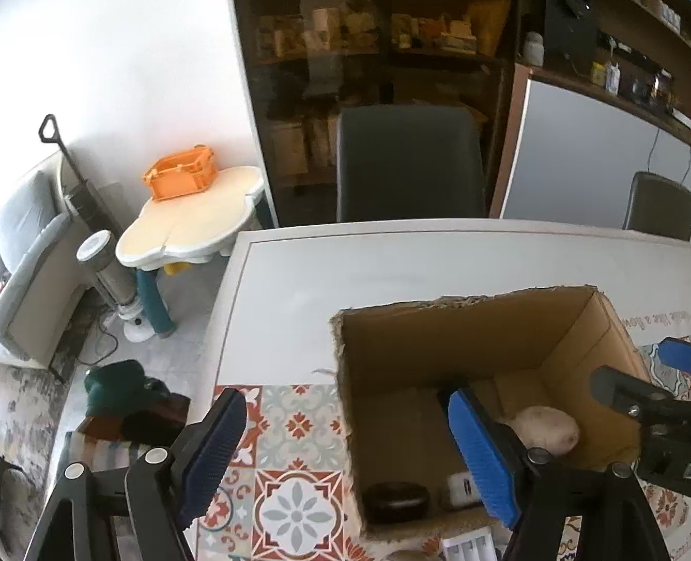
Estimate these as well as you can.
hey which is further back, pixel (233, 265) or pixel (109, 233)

Pixel (109, 233).

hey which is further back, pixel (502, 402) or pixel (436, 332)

Pixel (502, 402).

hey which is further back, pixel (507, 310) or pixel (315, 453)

Pixel (315, 453).

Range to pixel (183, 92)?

1.072 m.

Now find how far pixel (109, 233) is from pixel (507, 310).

1.389 m.

